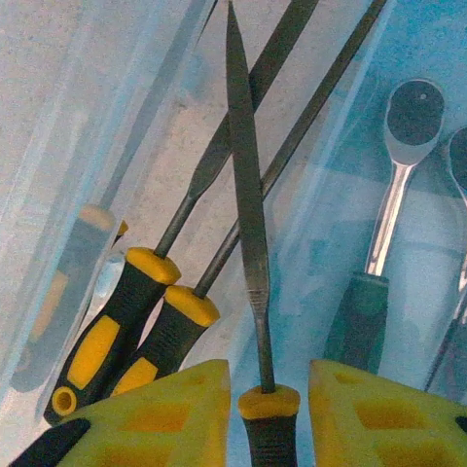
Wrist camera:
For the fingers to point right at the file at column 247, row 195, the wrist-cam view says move up.
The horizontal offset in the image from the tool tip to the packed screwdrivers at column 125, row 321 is 4 cm to the left.
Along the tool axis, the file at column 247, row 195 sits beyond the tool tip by 2 cm.
